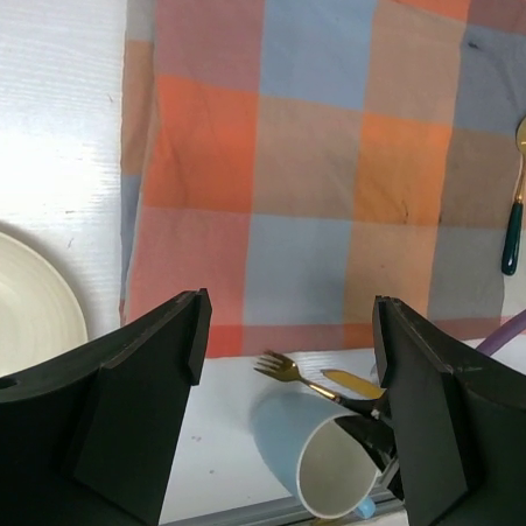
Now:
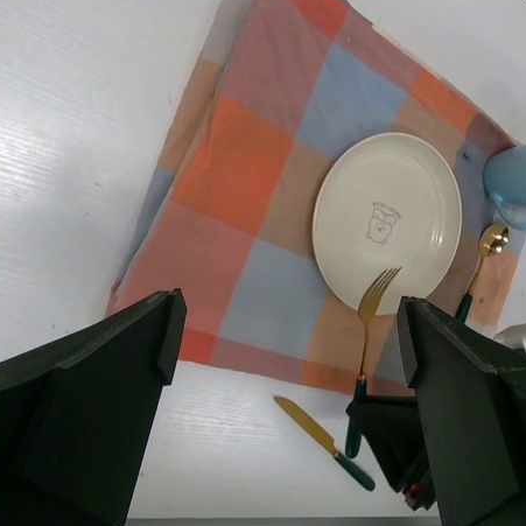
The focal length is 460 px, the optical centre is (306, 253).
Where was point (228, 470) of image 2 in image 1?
hidden
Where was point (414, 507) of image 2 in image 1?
hidden
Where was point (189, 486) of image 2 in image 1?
[262, 472]
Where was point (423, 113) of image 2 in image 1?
[405, 13]
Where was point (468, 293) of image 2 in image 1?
[516, 202]
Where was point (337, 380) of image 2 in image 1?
hidden
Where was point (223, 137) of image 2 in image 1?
[178, 120]
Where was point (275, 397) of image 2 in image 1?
[322, 370]
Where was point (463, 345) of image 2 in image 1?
on the gripper
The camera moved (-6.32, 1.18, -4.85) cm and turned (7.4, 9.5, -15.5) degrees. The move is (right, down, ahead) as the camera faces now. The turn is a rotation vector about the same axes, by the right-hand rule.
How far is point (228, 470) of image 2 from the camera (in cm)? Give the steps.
In image 1: hidden, so can't triangulate
Estimated depth ≈ 48.0 cm
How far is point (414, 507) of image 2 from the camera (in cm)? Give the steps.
In image 1: hidden, so can't triangulate
Estimated depth ≈ 34.0 cm
